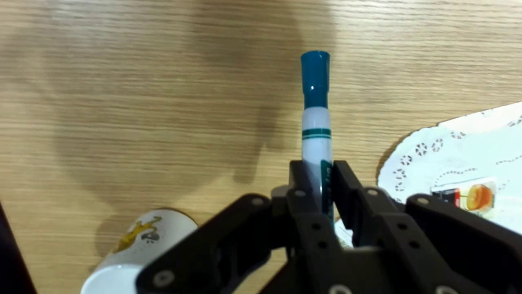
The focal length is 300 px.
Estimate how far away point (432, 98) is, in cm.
27.0
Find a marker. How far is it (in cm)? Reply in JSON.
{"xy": [316, 125], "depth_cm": 17.3}
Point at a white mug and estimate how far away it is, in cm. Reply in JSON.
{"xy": [164, 226], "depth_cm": 28.5}
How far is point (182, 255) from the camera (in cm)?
9.0
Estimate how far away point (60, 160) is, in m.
0.294
